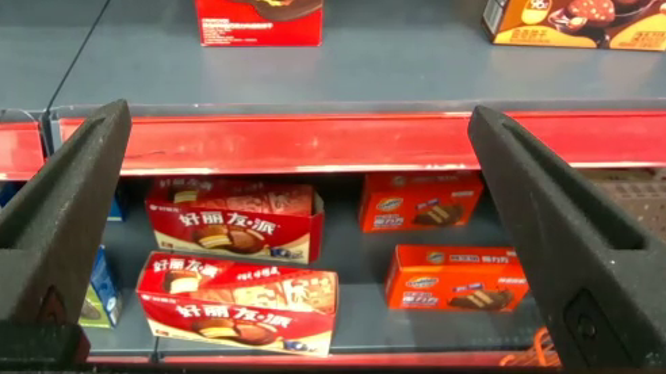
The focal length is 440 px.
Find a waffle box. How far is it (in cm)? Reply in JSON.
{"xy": [221, 301], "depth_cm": 53.1}
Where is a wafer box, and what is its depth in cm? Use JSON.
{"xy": [443, 278], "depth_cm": 58.3}
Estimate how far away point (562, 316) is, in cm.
8.4
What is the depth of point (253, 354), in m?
0.581
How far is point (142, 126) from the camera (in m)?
0.333
